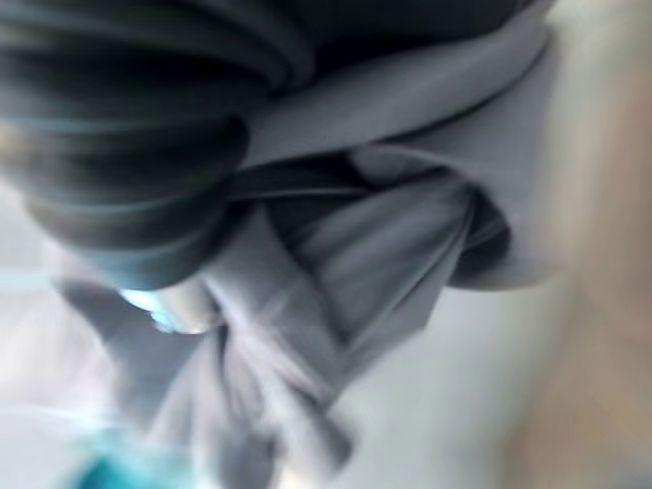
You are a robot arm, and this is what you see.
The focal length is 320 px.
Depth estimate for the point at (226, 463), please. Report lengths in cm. Estimated at 12 centimeters.
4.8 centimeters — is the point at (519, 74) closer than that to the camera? Nope.
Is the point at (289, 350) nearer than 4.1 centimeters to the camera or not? Nope.
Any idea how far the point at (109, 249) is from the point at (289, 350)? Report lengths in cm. Roughly 6 centimeters.
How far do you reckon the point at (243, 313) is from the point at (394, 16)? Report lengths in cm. ~8 centimeters
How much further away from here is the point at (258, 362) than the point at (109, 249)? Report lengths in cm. It's 4 centimeters farther away.
